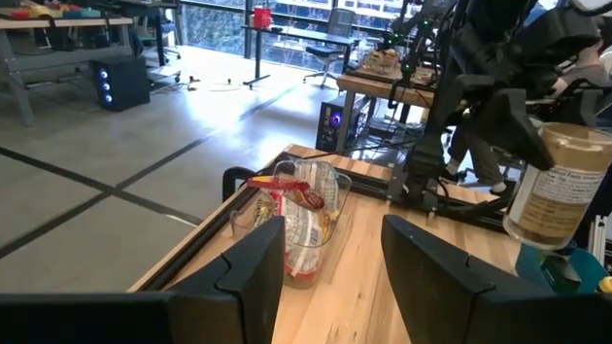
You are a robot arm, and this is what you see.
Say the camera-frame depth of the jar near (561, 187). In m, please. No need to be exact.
0.3
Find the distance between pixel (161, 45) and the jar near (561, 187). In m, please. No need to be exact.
5.1
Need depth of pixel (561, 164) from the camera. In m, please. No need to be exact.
0.3
